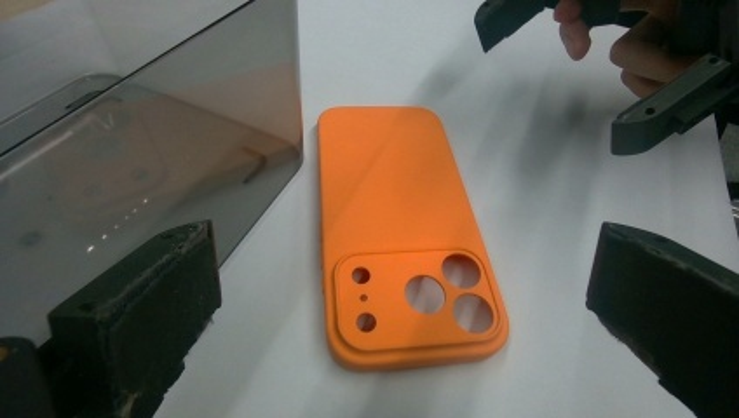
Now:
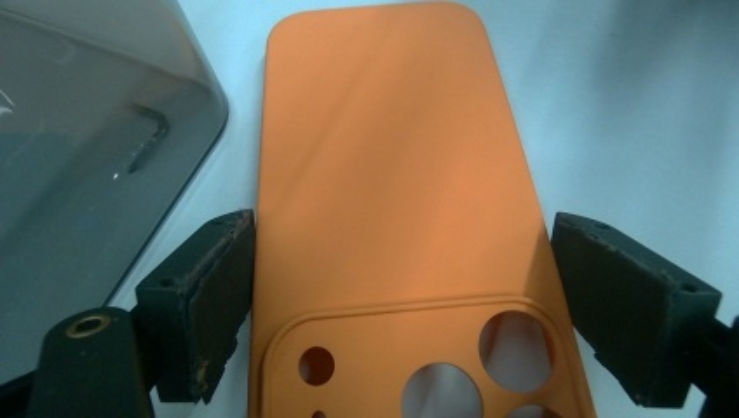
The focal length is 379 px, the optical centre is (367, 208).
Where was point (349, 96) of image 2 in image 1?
[378, 152]
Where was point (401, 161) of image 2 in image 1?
[408, 186]
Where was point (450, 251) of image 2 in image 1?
[434, 229]
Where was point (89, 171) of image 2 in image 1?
[217, 181]
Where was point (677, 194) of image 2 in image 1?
[558, 220]
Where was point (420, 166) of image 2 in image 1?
[418, 189]
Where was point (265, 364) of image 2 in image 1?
[339, 270]
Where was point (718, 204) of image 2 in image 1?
[580, 227]
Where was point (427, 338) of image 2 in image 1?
[422, 265]
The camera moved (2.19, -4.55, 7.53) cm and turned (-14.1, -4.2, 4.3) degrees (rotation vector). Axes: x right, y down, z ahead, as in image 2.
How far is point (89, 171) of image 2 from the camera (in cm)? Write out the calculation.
Same point in image 1: (217, 181)
Lens distortion: small
With the camera's turn undone = (217, 181) rotated by (14.1, 4.2, -4.3) degrees = (237, 97)
Disparity in x = 237 − 89 = 148 px
Pixels from centre = 237 − 367 = -130 px
Depth = (focal length × move right − pixels from centre × move ahead) ÷ disparity = (379 × 2.19 − (-130) × 7.53) ÷ 148 = (830.01 − (-978.9)) ÷ 148 = 1808.91 ÷ 148 = 12.2 cm
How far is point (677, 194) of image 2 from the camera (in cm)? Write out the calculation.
Same point in image 1: (558, 220)
Lens distortion: small
With the camera's turn undone = (558, 220) rotated by (14.1, 4.2, -4.3) degrees = (597, 107)
Disparity in y = 107 − 194 = -87 px
Pixels from centre = 107 − 208 = -101 px
Depth = (focal length × move down − pixels from centre × move ahead) ÷ disparity = (379 × (-4.55) − (-101) × 7.53) ÷ (-87) = (-1724.45 − (-760.53)) ÷ (-87) = -963.92 ÷ (-87) = 11.1 cm
